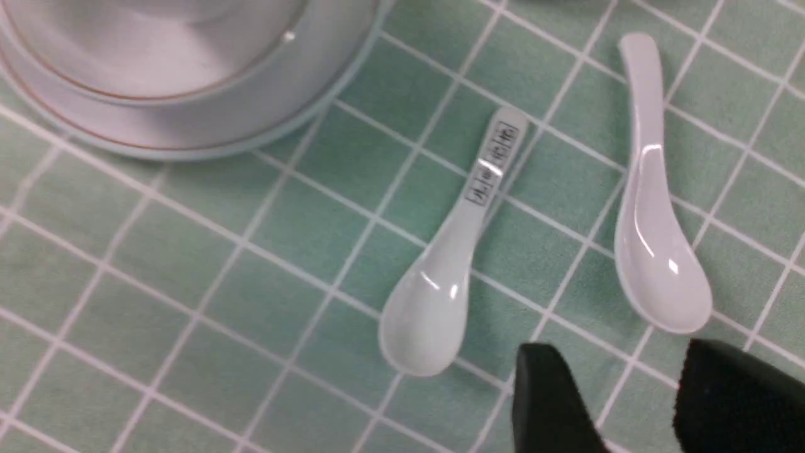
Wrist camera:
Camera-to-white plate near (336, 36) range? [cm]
26

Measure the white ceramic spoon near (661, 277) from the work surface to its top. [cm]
3

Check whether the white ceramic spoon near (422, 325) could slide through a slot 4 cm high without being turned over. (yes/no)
Yes

